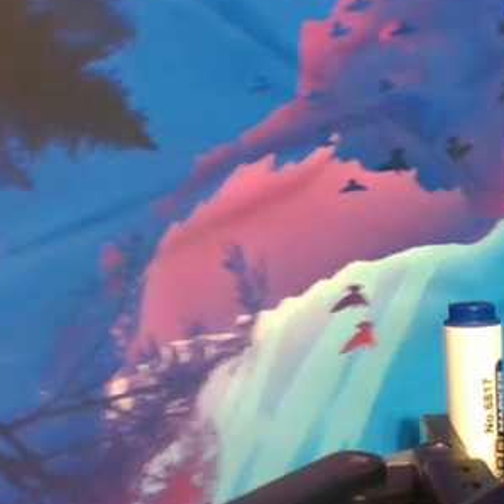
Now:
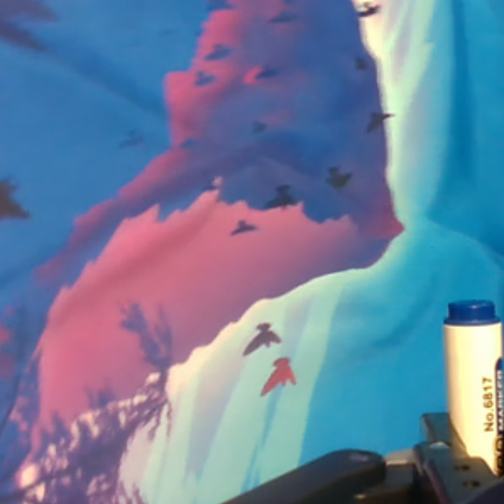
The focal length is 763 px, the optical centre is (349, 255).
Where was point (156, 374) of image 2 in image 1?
[246, 316]
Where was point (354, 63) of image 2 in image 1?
[497, 27]
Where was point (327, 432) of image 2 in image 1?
[398, 398]
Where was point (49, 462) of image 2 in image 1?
[139, 378]
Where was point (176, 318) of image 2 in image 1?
[274, 266]
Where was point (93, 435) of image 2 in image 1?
[182, 361]
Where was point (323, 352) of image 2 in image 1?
[409, 322]
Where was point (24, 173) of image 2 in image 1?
[156, 106]
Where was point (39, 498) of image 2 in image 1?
[125, 408]
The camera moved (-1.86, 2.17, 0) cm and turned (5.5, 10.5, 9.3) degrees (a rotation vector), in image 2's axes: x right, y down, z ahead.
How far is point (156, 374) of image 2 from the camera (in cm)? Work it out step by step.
In image 1: (246, 316)
Lens distortion: small
Corrected for the turn = (246, 316) rotated by (-5.5, -10.5, -9.3) degrees = (115, 423)
Parallax in y = 423 - 374 = 49 px
Pixels from centre = 423 - 255 = 168 px
Depth = (focal length × move down - pixels from centre × move ahead) / parallax = (763 × 2.17 - 168 × 0) / 49 = (1655.71 - 0) / 49 = 1655.71 / 49 = 33.8 cm
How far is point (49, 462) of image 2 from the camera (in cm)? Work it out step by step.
In image 1: (139, 378)
Lens distortion: small
Corrected for the turn = (139, 378) rotated by (-5.5, -10.5, -9.3) degrees = (4, 514)
Parallax in y = 514 - 462 = 52 px
Pixels from centre = 514 - 255 = 259 px
Depth = (focal length × move down - pixels from centre × move ahead) / parallax = (763 × 2.17 - 259 × 0) / 52 = (1655.71 - 0) / 52 = 1655.71 / 52 = 31.8 cm
